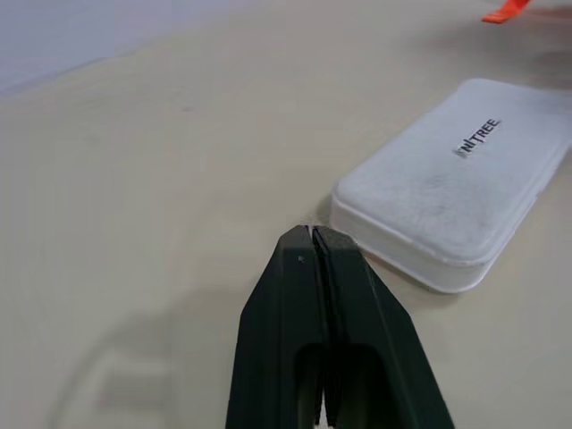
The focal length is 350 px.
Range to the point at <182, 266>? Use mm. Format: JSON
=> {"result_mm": 172}
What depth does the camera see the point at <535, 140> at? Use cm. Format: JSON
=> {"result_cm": 18.6}
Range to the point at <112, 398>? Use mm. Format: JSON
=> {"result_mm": 132}
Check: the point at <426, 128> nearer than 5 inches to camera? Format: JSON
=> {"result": false}
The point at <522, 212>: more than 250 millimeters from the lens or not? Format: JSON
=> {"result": false}
